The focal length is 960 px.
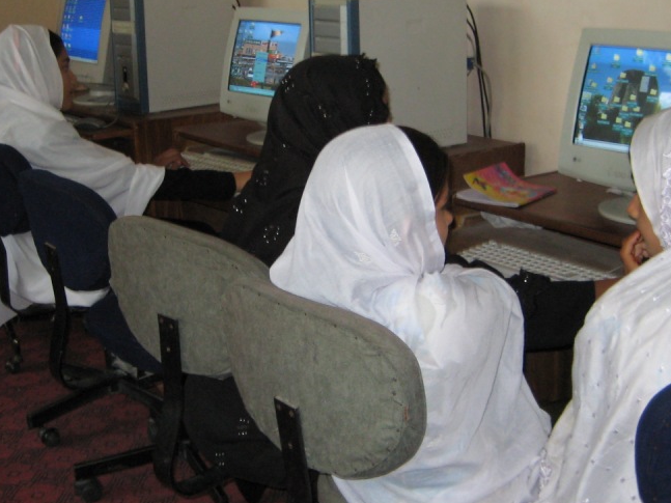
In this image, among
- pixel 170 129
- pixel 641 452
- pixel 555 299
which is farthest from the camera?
pixel 170 129

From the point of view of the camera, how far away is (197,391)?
5.84 ft

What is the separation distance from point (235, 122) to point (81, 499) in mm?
1508

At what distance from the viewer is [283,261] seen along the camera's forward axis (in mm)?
1485

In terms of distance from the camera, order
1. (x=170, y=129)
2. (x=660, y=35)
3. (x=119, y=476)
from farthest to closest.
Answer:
(x=170, y=129), (x=119, y=476), (x=660, y=35)

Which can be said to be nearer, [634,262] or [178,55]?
[634,262]

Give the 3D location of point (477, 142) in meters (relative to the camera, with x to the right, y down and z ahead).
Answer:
(0.42, -0.33, 2.85)

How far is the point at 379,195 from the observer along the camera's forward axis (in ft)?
4.40

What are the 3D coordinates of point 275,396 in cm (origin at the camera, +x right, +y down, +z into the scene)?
(-9, 21, 140)

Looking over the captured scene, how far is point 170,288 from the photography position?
1661 mm

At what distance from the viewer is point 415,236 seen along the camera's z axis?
138cm

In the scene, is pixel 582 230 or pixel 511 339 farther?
pixel 582 230

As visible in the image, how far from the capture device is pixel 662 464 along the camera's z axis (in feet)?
3.62

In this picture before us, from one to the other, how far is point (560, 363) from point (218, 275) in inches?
40.5

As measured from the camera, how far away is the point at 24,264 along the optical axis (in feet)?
8.69

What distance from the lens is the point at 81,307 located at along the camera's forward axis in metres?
2.47

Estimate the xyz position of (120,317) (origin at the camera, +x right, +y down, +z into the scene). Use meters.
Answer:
(-0.50, 0.15, 2.20)

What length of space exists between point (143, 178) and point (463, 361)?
5.30 feet

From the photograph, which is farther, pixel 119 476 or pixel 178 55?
pixel 178 55

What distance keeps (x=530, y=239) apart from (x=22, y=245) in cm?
138

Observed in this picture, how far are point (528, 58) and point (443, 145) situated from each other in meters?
0.35

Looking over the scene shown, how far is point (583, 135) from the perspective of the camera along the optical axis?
224 centimetres

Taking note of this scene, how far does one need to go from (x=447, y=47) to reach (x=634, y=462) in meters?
1.76
